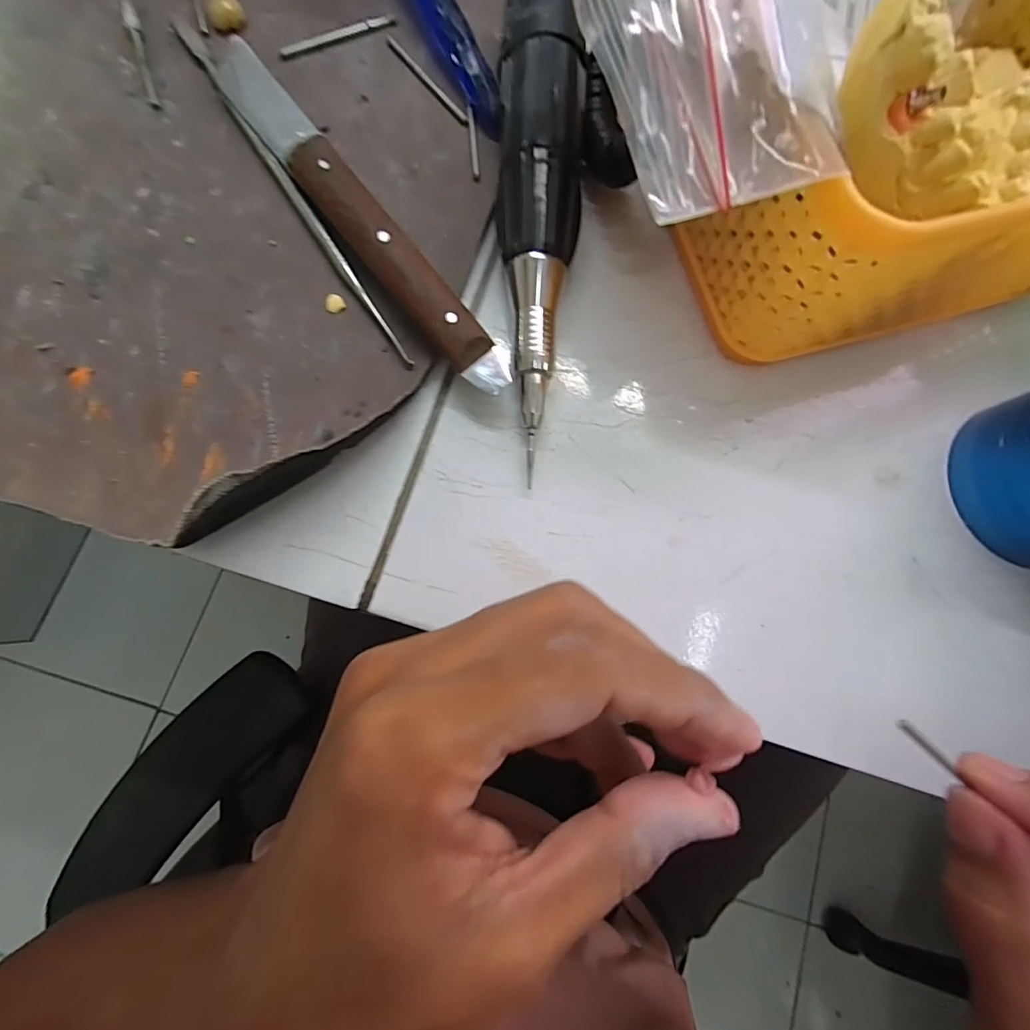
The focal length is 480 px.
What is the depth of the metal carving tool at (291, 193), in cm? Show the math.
Edges: (178, 20), (412, 369)
Physical size parallel to the image plane ≈ 13.9 cm
Apparent size = √((412 − 178)² + (369 − 20)²) = 420 px
Depth = focal length × physical size ÷ apparent size = 480 × 13.9 ÷ 420 = 15.9 cm
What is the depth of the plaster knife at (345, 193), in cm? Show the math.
Edges: (216, 51), (503, 389)
Physical size parallel to the image plane ≈ 14.3 cm
Apparent size = √((503 − 216)² + (389 − 51)²) = 443 px
Depth = focal length × physical size ÷ apparent size = 480 × 14.3 ÷ 443 = 15.5 cm
